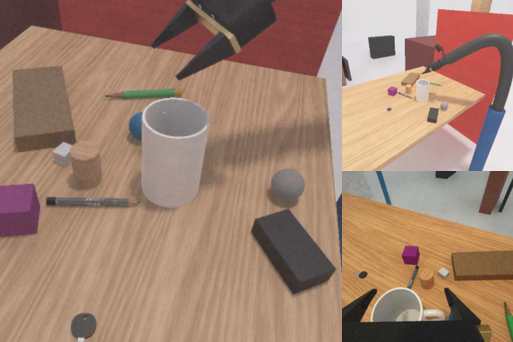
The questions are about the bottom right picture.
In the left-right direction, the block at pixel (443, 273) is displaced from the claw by 6.9 centimeters to the right.
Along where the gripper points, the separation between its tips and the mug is 10.1 centimeters.
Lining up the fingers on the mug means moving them 3.2 centimeters to the left and 10.4 centimeters down.
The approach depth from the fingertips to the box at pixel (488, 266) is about 17.1 centimeters.
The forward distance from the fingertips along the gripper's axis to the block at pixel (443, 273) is 17.4 centimeters.
